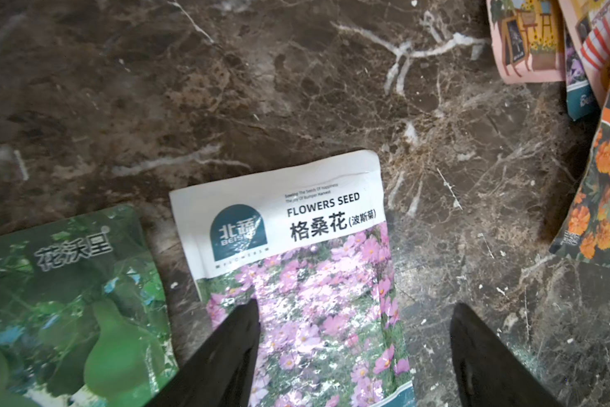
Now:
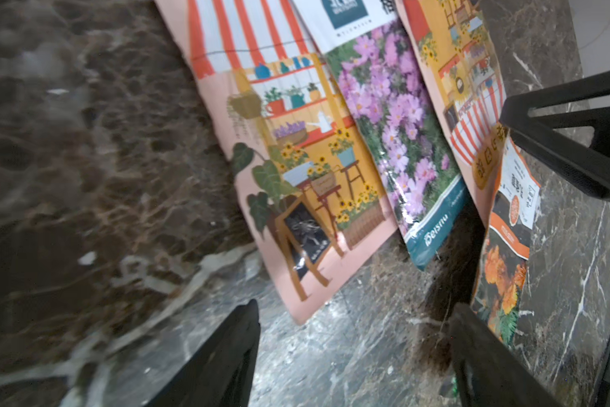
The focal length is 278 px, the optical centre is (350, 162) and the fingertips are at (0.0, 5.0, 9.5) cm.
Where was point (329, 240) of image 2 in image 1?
[524, 54]
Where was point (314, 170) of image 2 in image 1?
[525, 6]
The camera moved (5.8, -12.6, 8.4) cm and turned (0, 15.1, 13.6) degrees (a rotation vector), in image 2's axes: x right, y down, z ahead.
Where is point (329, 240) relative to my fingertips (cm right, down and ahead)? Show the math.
Same point in image 1: (524, 54)
Lens distortion: small
Corrected for the turn = (524, 54) rotated by (0, -15.1, -13.6) degrees = (409, 39)
Parallax in y = 39 − 240 = -201 px
Pixels from centre = 39 − 162 = -123 px
Depth = (focal length × move down − pixels from centre × move ahead) ÷ parallax = (278 × (-12.6) − (-123) × 8.4) ÷ (-201) = (-3502.8 − (-1033.2)) ÷ (-201) = -2469.6 ÷ (-201) = 12.3 cm
Right of the camera ≈ -0.9 cm
Down from the camera ≈ 3.2 cm
Offset = (right, down, depth) − fingertips = (-0.9, 3.2, 12.3) − (0.0, 5.0, 9.5) = (-0.9, -1.8, 2.8) cm
Between the fingers? no
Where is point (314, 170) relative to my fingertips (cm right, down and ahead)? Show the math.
Same point in image 1: (525, 6)
Lens distortion: small, but non-square pixels can throw off triangulation
Depth by eye ≈ 13.3 cm
Right of the camera = (x − centre x) × depth ÷ focal length = (314 − 350) × 13.3 ÷ 278 = -1.7 cm
Down from the camera = (y − centre y) × depth ÷ focal length = (170 − 162) × 13.3 ÷ 278 = 0.4 cm
Offset = (right, down, depth) − fingertips = (-1.7, 0.4, 13.3) − (0.0, 5.0, 9.5) = (-1.7, -4.6, 3.8) cm
Between the fingers? no
